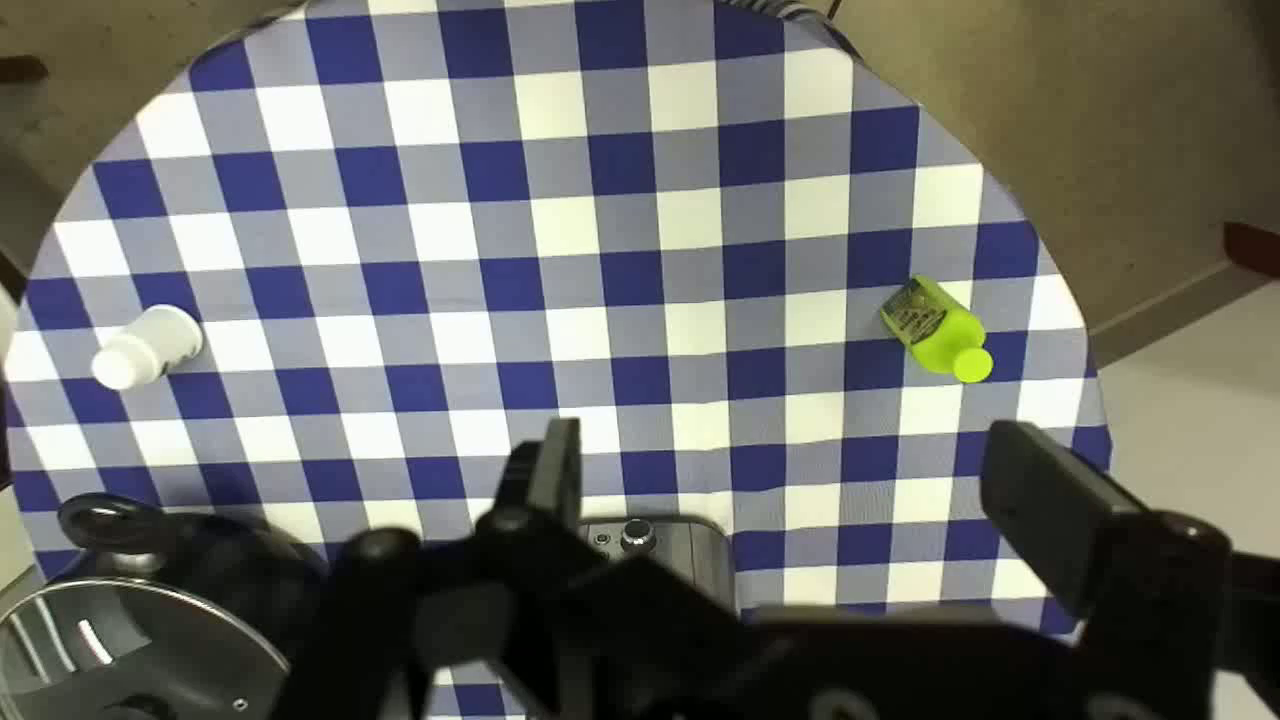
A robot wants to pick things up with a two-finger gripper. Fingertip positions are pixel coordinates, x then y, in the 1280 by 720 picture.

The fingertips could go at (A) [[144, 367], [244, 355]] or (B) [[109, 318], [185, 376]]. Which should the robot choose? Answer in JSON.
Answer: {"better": "B", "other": "finger_hits_object"}

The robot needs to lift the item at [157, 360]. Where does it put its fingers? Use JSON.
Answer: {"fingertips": [[116, 315], [174, 385]]}

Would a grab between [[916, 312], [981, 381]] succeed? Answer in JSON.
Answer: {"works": true}

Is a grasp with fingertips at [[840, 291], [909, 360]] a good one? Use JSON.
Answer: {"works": false, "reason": "misses"}

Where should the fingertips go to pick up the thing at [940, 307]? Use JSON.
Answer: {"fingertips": [[901, 383], [974, 289]]}

